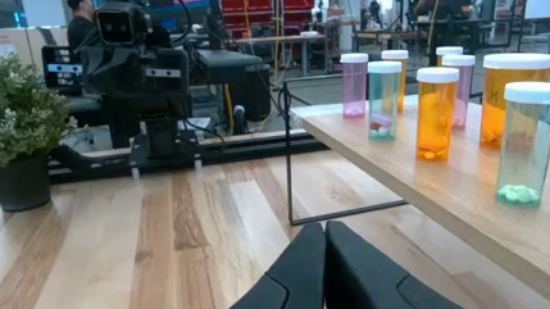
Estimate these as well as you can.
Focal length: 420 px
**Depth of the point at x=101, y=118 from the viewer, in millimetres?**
1099

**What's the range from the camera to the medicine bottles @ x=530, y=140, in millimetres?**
212

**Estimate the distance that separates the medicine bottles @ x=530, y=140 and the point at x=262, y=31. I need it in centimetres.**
366.9

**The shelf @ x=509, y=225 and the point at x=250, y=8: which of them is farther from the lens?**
point at x=250, y=8

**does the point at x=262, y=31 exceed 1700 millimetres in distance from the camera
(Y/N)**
Y

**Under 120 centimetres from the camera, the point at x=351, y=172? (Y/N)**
Y

